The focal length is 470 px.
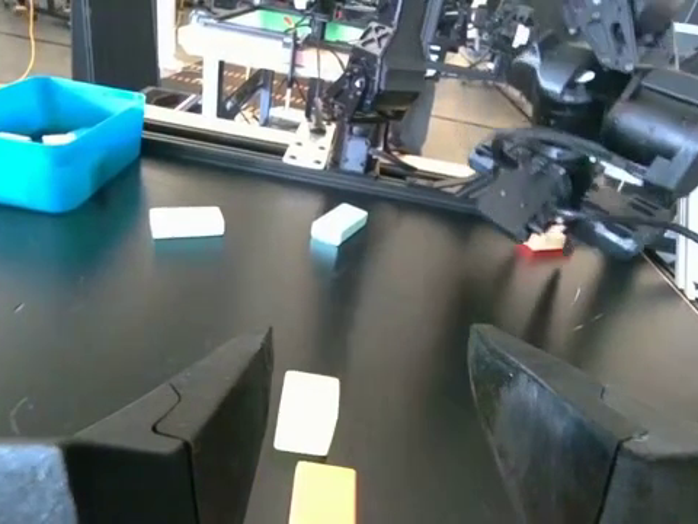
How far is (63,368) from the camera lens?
0.869 ft

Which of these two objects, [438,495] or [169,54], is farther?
[169,54]

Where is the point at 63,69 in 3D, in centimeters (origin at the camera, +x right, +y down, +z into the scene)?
(-209.9, -141.5, 337.1)

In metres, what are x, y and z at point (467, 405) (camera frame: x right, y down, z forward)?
(0.075, 0.091, 0.300)

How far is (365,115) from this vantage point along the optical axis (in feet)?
1.71

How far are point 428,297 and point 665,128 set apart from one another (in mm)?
199

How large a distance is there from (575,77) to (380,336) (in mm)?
227

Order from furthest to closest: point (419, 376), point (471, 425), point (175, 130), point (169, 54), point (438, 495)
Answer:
point (169, 54)
point (175, 130)
point (419, 376)
point (471, 425)
point (438, 495)

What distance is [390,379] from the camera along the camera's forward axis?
0.31 meters

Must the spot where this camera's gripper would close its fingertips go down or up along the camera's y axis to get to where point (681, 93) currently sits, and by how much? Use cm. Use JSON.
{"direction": "up", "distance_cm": 12.4}

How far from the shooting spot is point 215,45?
154.9cm

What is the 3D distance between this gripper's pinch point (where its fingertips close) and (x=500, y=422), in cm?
3.1

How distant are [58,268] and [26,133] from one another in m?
0.26

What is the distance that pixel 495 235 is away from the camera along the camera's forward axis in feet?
1.72

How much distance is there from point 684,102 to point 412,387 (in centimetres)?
24.6

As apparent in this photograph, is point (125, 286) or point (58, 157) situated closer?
point (125, 286)

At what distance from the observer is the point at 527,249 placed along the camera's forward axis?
0.51 m

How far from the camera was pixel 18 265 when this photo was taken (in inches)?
13.19

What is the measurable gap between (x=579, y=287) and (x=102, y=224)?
443 millimetres

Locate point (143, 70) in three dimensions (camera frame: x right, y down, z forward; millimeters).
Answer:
(-1514, -1406, 3406)

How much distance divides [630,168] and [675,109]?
0.04 m

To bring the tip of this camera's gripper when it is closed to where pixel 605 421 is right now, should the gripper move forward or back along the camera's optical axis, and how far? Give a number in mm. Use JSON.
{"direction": "back", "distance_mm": 45}

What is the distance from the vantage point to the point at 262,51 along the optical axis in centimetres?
155.8

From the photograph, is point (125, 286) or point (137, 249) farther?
point (137, 249)

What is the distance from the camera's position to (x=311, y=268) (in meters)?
0.40

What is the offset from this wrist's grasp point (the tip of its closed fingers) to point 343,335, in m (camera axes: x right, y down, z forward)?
(-0.010, 0.032, 0.227)

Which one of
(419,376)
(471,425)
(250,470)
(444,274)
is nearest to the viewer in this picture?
(250,470)
